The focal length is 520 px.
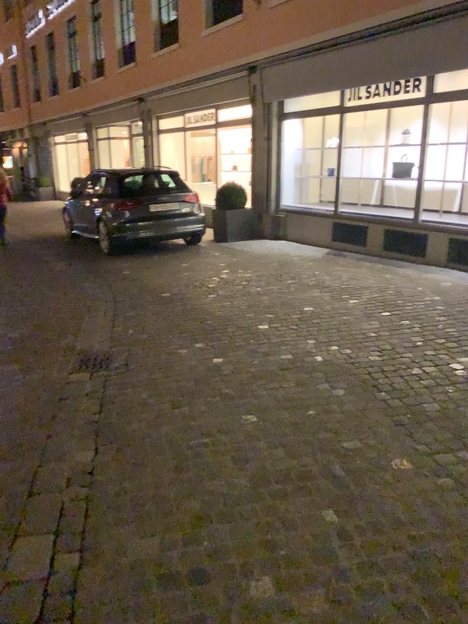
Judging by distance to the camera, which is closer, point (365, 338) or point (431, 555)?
point (431, 555)

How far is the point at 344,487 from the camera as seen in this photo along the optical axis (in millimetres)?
2285

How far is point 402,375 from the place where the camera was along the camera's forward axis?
11.3 feet

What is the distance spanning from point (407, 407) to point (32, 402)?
228 centimetres

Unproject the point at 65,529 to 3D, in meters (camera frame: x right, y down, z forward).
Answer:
(-0.67, 0.90, 2.09)

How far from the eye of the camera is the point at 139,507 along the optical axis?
221 cm

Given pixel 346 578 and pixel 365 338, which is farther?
pixel 365 338

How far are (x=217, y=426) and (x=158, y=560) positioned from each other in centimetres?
103

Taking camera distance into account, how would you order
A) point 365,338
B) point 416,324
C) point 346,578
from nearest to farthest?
1. point 346,578
2. point 365,338
3. point 416,324

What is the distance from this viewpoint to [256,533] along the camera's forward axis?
6.57 ft

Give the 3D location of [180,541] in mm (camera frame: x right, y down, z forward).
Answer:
(-202, 906, 1986)

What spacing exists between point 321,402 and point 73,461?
1445 mm

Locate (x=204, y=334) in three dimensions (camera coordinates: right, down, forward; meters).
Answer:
(-0.24, 0.25, 4.47)

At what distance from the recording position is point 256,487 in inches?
90.6

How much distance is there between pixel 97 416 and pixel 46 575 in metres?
1.24

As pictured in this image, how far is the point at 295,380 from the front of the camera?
3445mm

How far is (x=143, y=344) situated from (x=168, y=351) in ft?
0.97

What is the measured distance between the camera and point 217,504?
2193 mm

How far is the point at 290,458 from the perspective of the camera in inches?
99.3

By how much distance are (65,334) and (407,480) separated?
10.6 ft

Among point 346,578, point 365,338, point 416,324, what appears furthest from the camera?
point 416,324

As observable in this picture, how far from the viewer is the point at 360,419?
289 centimetres
